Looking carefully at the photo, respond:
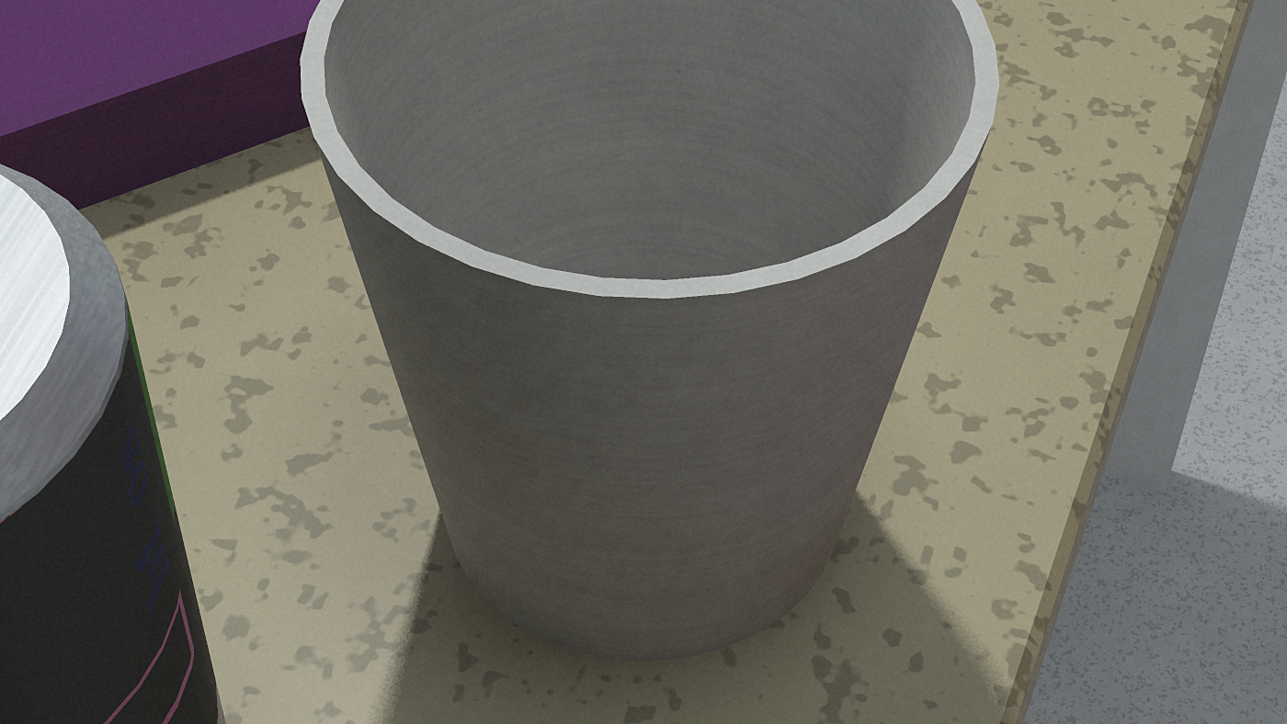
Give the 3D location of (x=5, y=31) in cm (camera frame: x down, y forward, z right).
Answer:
(-6.4, 41.6, -12.3)

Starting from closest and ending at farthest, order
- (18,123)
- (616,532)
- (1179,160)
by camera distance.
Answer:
1. (616,532)
2. (18,123)
3. (1179,160)

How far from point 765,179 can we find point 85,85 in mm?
146

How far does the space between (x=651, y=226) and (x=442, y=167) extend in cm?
4.1

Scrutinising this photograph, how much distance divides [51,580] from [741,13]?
6.49 inches

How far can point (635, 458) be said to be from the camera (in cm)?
27.4

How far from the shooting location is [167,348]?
363 millimetres

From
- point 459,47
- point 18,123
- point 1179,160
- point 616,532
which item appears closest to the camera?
point 616,532

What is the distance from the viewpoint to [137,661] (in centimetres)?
19.9

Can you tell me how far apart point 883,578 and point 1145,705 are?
1.013m

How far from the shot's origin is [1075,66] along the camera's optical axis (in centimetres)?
41.7

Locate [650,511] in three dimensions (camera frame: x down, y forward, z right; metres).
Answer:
(0.020, 0.285, 0.001)

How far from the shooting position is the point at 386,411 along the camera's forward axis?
1.161 feet

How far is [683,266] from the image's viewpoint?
34.6 centimetres

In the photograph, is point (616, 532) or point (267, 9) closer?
point (616, 532)

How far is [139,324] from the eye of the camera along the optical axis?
14.44 inches

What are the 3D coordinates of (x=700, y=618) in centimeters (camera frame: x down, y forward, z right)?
(3.7, 31.2, 0.8)

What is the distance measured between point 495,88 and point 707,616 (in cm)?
8.3

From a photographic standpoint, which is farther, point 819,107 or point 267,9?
point 267,9

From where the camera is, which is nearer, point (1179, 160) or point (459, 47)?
point (459, 47)

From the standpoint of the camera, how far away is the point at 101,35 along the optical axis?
415 millimetres

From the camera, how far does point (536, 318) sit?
0.252m

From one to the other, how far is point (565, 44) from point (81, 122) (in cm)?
10.2
